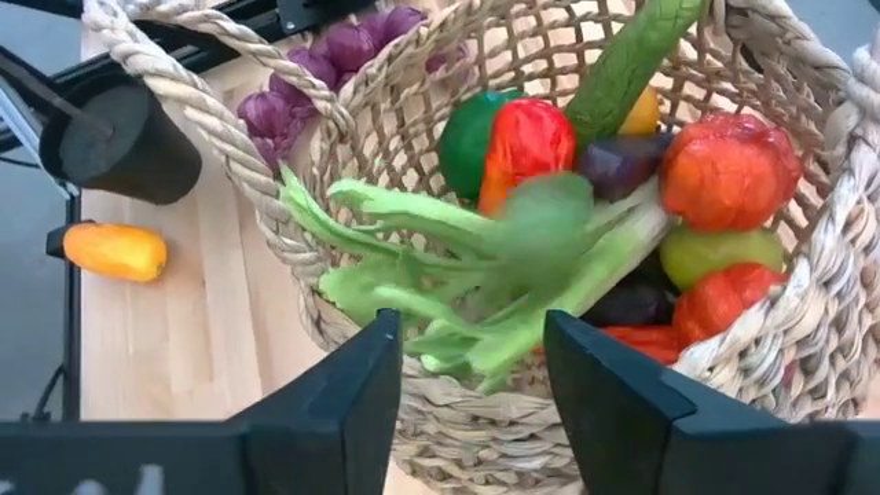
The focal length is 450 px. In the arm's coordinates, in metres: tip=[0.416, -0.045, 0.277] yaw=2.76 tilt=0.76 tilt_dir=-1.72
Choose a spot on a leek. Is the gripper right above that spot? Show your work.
Leek: at (468, 275)
Going straight down, the gripper lands at: (497, 355)
Offset right in the picture ~ -0.013 m
Offset up in the picture ~ 0.037 m
Picture right, in the arm's axes = (cos(yaw), sin(yaw)) = (cos(2.76), sin(2.76)) = (-0.928, 0.372)
Picture up, in the arm's axes = (-sin(yaw), cos(yaw)) = (-0.372, -0.928)
Move = offset right * picture right + offset up * picture up = -0.013 * (-0.928, 0.372) + 0.037 * (-0.372, -0.928) = (-0.002, -0.039) m
Goal = tip + move = (0.416, -0.045) + (-0.002, -0.039) = (0.414, -0.084) m
Length of the move = sqrt((-0.002)**2 + (-0.039)**2) = 0.039 m
Lined up (within 0.02 m)? 0.039 >= 0.02, so no
